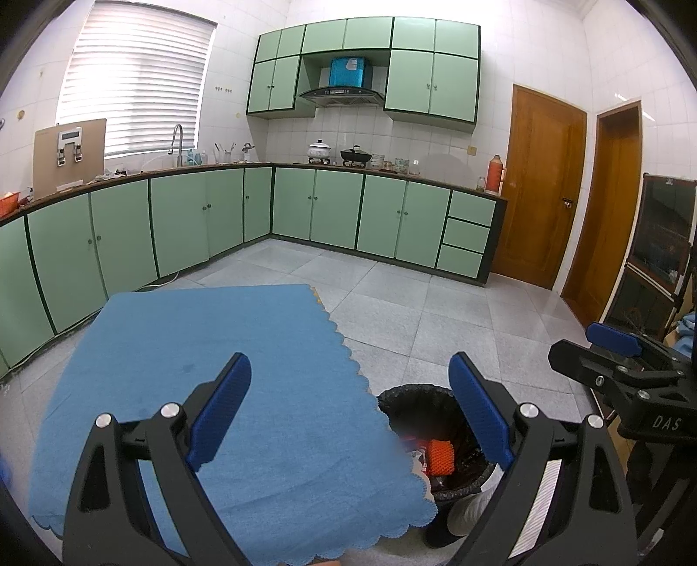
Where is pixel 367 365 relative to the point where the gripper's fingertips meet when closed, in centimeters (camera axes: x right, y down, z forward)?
(7.3, 32.5, 104.6)

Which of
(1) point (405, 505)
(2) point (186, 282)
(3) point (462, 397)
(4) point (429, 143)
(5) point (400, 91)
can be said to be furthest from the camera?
(4) point (429, 143)

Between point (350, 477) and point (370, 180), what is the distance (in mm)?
2215

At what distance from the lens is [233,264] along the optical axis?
6.624ft

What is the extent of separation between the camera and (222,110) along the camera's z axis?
6.814 feet

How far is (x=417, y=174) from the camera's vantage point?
95.78 inches

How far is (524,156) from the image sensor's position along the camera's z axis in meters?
2.040

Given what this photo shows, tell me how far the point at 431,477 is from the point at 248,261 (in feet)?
6.576

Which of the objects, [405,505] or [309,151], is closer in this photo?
[405,505]

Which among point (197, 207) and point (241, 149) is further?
point (241, 149)

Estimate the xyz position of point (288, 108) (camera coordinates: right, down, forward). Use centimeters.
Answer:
(-63.9, -179.4, 222.7)

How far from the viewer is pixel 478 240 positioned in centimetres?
201.8

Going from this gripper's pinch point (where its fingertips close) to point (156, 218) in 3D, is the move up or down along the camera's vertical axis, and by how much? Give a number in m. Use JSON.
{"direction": "up", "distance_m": 0.476}

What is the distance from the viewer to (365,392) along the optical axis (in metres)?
0.371

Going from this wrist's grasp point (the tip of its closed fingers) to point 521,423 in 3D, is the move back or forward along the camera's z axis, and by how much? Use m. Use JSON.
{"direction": "back", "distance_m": 0.066}

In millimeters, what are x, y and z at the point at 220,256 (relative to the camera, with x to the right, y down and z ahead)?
(-1140, -260, 2136)

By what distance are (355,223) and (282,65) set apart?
1935 millimetres

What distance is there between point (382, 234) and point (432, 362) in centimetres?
135.8

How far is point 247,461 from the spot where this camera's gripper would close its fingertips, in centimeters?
23.7

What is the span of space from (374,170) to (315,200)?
2.022ft

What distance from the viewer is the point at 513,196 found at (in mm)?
2241

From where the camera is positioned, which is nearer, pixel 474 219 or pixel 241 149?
pixel 474 219

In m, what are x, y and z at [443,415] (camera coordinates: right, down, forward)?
(0.257, 0.360, 0.653)

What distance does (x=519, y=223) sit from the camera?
7.593 feet

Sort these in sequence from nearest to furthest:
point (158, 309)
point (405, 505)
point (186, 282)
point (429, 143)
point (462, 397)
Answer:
point (462, 397) < point (405, 505) < point (158, 309) < point (186, 282) < point (429, 143)

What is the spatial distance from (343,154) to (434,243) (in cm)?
119.2

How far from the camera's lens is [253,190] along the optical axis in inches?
88.27
